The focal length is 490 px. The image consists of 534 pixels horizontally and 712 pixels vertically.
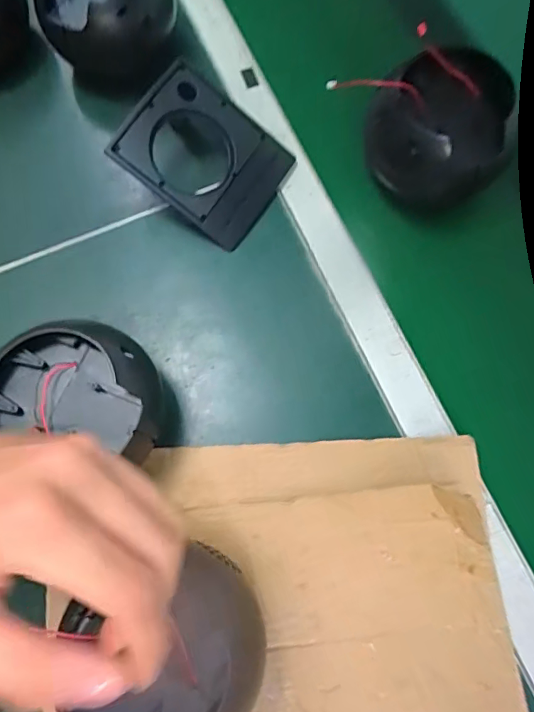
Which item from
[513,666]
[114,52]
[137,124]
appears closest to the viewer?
[513,666]

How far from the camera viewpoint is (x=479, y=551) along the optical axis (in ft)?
1.192

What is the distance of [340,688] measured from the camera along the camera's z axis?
360mm

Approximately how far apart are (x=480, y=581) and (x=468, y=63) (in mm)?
405

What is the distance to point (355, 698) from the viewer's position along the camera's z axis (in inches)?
14.11

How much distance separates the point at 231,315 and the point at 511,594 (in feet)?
1.049

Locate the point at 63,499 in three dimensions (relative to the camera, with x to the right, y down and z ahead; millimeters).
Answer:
(-67, 47, 162)

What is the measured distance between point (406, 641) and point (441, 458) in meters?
0.138

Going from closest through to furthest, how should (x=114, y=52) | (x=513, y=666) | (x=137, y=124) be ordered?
(x=513, y=666), (x=137, y=124), (x=114, y=52)

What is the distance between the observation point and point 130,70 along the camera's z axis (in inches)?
21.58

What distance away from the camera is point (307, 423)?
419mm

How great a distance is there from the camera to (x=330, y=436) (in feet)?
1.361

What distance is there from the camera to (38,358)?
360 mm

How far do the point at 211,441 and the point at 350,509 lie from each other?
0.126 metres

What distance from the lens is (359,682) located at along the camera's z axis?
36.2cm

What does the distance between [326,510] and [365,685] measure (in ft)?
0.407

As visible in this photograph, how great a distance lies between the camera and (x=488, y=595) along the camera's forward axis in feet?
1.179

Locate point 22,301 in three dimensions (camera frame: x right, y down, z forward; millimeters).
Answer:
(-239, -54, 483)

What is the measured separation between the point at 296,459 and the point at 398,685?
177mm

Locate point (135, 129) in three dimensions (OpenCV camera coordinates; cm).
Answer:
(-11.8, -20.4, 44.4)

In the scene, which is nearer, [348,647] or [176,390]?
[348,647]

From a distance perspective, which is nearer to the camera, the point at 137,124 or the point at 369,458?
the point at 369,458

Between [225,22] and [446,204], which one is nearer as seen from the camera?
[446,204]
